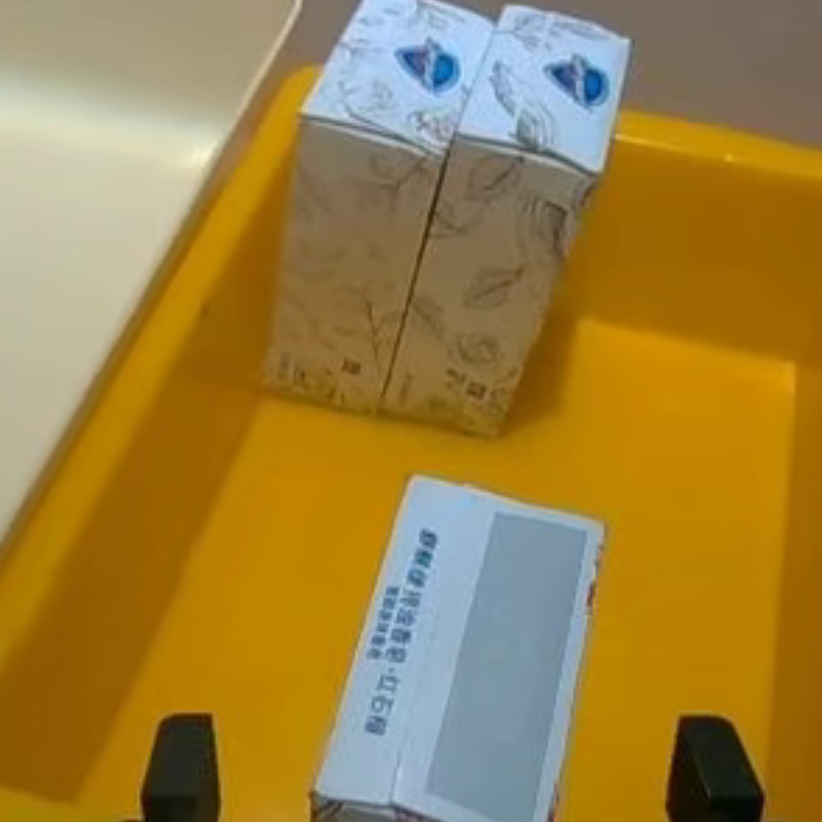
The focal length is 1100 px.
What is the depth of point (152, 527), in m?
0.263
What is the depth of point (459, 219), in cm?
26.4
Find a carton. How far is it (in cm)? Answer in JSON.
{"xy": [532, 138], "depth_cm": 24.8}
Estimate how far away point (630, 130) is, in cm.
30.8
